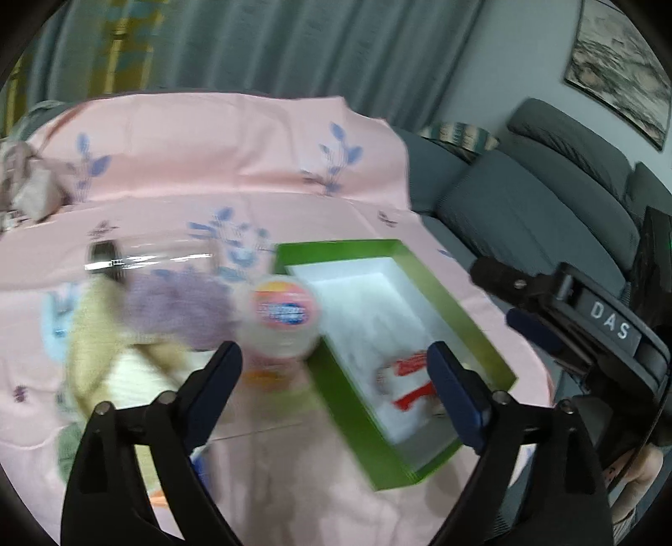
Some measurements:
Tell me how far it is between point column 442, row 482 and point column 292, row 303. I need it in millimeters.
Roughly 243 mm
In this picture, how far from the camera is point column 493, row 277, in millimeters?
Roughly 118 mm
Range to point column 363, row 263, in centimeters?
Roughly 37.9 cm
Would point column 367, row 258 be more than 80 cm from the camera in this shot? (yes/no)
No
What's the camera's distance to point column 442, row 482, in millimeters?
Roughly 187 mm
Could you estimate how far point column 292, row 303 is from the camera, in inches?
Roughly 7.1 in
